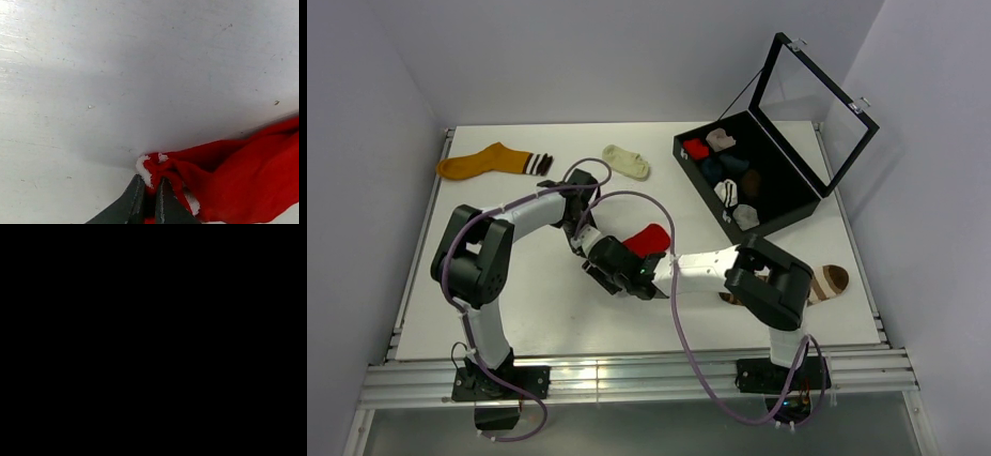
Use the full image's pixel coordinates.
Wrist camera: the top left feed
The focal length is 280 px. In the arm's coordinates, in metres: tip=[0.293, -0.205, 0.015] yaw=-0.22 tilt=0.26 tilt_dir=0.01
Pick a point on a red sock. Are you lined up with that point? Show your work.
Red sock: pixel (274, 169)
Spot straight below the gripper: (150, 168)
Offset right in the image ≈ 0.070 m
Offset up in the image ≈ -0.004 m
Image right, in the arm's axes = (cos(yaw), sin(yaw)) = (cos(-0.22), sin(-0.22)) = (0.976, -0.218)
Image up, in the arm's axes = (-sin(yaw), cos(yaw)) = (0.218, 0.976)
Move = offset right × image right + offset up × image up = 0.070 × (0.976, -0.218) + (-0.004) × (0.218, 0.976) = (0.067, -0.019) m
New position = tip + move = (0.293, -0.205) + (0.067, -0.019) = (0.360, -0.224) m
Distance to move = √(0.067² + (-0.019)²) = 0.070 m
Lined up (within 0.02 m)? 0.070 ≥ 0.02, so no
